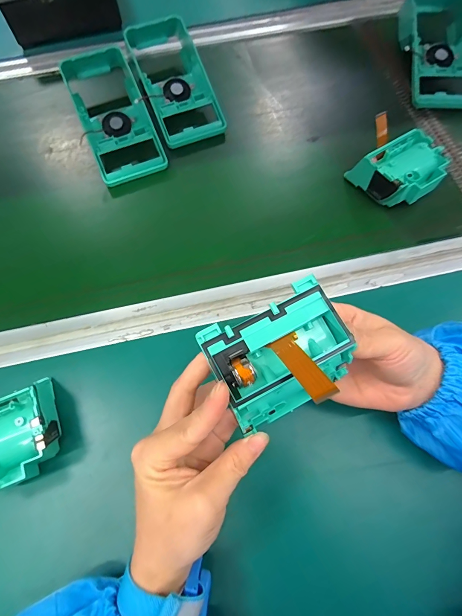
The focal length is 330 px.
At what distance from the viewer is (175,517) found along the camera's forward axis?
0.568 feet

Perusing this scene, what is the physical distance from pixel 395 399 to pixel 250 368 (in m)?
0.126

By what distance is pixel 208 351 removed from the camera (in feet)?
0.552

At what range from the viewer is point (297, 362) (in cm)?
15.9

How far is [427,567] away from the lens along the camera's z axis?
0.892 feet

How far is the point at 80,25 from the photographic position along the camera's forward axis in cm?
50.7

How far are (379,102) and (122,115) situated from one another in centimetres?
38.6

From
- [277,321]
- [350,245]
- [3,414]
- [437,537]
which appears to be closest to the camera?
[277,321]

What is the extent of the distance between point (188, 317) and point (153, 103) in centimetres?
28.8

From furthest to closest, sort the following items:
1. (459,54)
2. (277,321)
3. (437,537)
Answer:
(459,54) > (437,537) > (277,321)

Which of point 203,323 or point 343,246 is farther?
point 343,246

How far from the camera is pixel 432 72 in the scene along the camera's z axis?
1.480 ft

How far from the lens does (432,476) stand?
0.286 m

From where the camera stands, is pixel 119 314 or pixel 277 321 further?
pixel 119 314

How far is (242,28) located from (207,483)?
62.3cm

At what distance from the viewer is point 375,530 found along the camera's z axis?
29.4 cm

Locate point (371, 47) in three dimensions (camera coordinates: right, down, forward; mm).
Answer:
(204, -379, 512)

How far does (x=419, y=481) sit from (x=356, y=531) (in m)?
0.072

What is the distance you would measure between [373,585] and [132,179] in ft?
1.559

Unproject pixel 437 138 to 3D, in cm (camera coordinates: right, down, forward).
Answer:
(25.4, -20.8, 42.9)

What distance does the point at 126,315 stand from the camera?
1.056ft

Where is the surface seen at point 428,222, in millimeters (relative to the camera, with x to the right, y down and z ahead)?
(211, -90, 369)

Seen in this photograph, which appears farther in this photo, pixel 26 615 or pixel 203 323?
pixel 203 323
